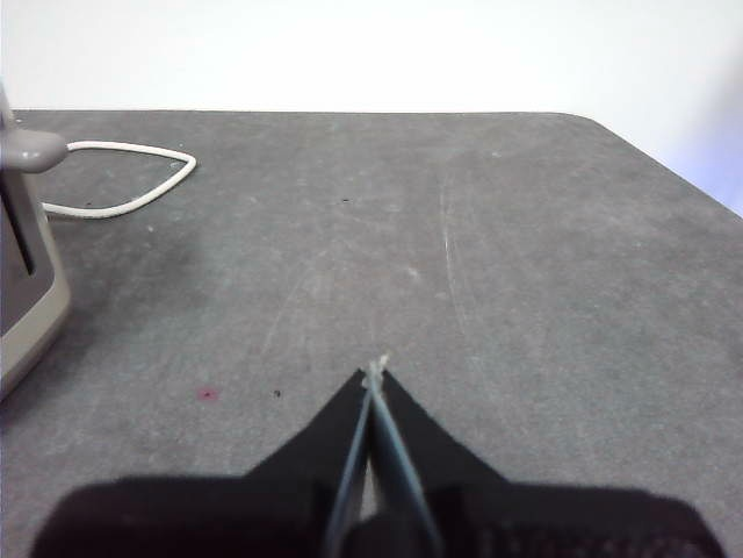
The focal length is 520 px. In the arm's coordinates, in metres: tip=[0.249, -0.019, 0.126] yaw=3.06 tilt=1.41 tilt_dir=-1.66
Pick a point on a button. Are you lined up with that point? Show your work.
Button: pixel (29, 149)
Where the gripper would land, going straight down: below the image
Gap right in the image ≈ -0.152 m
Gap up in the image ≈ 0.121 m
Image right, in the arm's axes = (cos(yaw), sin(yaw)) = (cos(3.06), sin(3.06)) = (-0.997, 0.082)
Image up, in the arm's axes = (-sin(yaw), cos(yaw)) = (-0.082, -0.997)
Move = gap right × image right + gap up × image up = -0.152 × (-0.997, 0.082) + 0.121 × (-0.082, -0.997) = (0.142, -0.133) m
New position = tip + move = (0.249, -0.019) + (0.142, -0.133) = (0.391, -0.152) m
Length of the move = √(0.142² + (-0.133)²) = 0.195 m
Lined up (within 0.02 m)? 0.195 ≥ 0.02, so no
